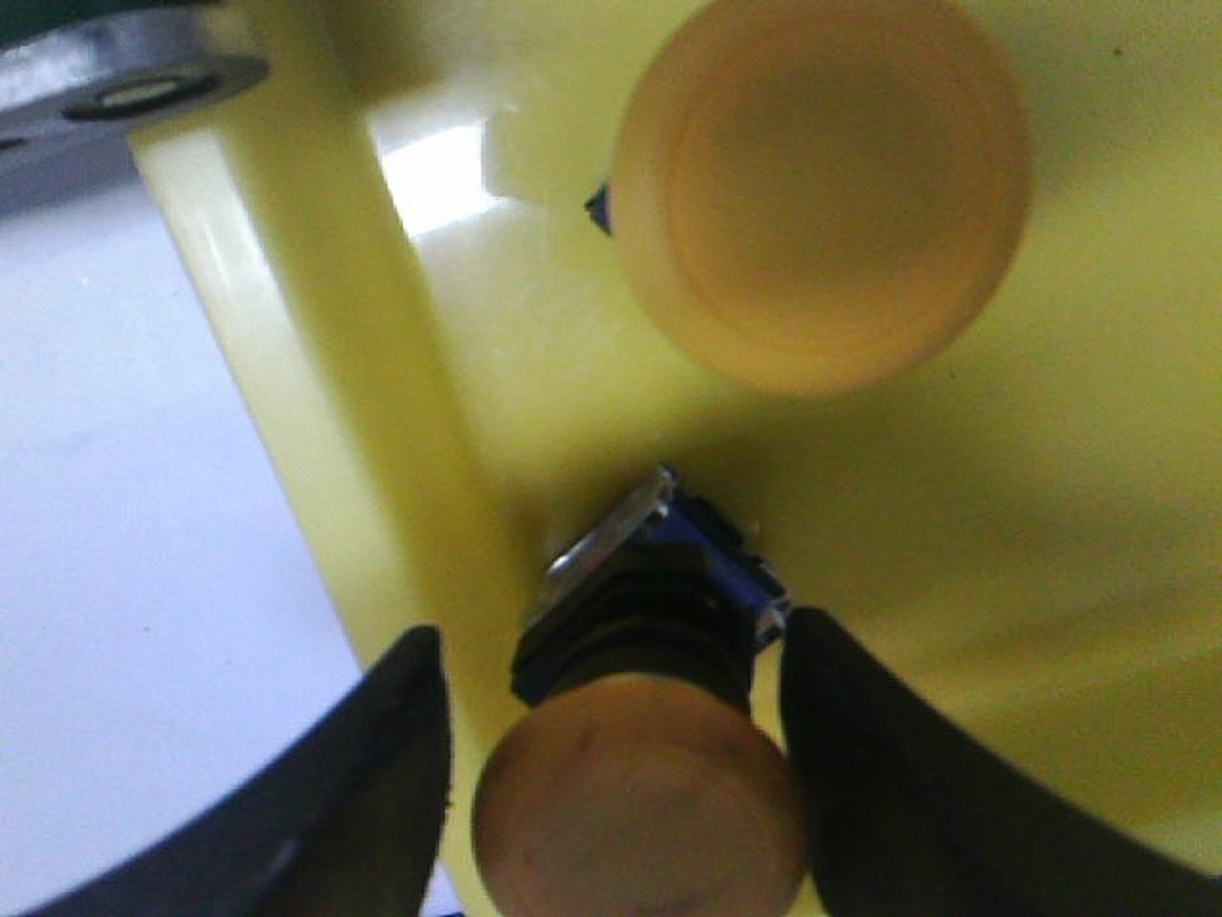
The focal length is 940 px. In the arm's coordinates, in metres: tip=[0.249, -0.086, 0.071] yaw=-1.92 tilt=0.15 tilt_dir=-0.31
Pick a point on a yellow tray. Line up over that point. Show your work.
Yellow tray: pixel (461, 383)
Where the gripper would land: (628, 694)
Offset right in the image ≈ -0.028 m
Offset up in the image ≈ 0.031 m
Image right, in the arm's axes = (cos(yaw), sin(yaw)) = (cos(-1.92), sin(-1.92)) = (-0.342, -0.940)
Image up, in the arm's axes = (-sin(yaw), cos(yaw)) = (0.940, -0.342)
Move = offset right × image right + offset up × image up = -0.028 × (-0.342, -0.940) + 0.031 × (0.940, -0.342) = (0.039, 0.016) m
Goal = tip + move = (0.249, -0.086) + (0.039, 0.016) = (0.288, -0.070) m
Distance to move = √(0.039² + 0.016²) = 0.042 m
Lined up before the move (within 0.02 m)? 0.042 ≥ 0.02, so no
